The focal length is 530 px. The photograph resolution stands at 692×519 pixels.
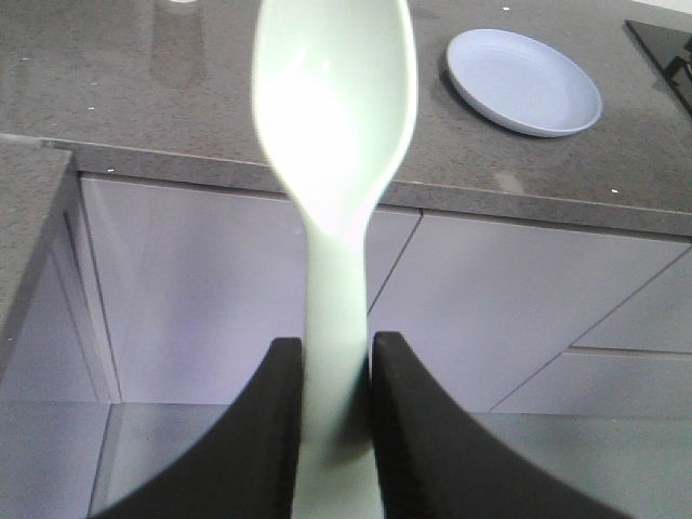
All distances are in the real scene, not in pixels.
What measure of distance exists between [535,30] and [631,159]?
0.997 feet

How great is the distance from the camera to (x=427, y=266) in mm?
752

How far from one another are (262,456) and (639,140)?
83.1 cm

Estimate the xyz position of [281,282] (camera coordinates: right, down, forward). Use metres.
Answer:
(-0.073, 0.067, 0.764)

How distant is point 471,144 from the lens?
26.30 inches

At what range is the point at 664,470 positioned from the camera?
1397 millimetres

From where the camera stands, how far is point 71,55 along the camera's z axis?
0.61 metres

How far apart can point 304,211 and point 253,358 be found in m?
0.87

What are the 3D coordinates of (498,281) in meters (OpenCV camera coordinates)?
(0.247, 0.068, 0.788)

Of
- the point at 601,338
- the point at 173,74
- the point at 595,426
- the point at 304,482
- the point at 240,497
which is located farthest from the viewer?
the point at 595,426

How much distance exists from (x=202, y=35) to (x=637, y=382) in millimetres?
1092

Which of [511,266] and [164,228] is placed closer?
[164,228]

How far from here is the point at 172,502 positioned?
61 millimetres

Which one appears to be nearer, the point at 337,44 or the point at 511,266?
the point at 337,44

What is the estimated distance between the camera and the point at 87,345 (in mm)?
814

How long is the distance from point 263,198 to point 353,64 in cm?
48.8

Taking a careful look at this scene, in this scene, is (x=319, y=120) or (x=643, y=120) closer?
(x=319, y=120)

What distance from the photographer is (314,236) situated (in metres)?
0.12

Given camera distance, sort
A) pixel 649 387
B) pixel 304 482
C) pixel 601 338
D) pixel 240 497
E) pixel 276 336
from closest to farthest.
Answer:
pixel 240 497, pixel 304 482, pixel 276 336, pixel 601 338, pixel 649 387

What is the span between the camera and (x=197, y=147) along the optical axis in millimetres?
564

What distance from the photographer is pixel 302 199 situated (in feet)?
0.40

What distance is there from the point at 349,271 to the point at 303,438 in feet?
0.15

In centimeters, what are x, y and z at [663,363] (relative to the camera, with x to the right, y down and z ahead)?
(65.9, 25.5, 106.3)
